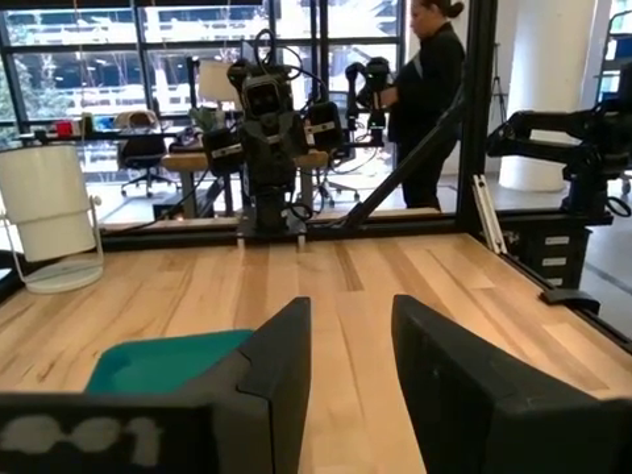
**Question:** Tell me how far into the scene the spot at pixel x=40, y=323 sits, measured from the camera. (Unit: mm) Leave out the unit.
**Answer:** 516

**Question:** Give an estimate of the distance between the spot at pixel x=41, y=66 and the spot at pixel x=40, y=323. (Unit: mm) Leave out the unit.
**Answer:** 4529

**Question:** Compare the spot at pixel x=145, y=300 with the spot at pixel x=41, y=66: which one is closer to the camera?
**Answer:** spot at pixel x=145, y=300

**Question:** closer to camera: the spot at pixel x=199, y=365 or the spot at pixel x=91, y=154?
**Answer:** spot at pixel x=199, y=365

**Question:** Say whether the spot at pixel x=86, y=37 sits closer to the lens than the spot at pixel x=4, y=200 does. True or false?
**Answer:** False.

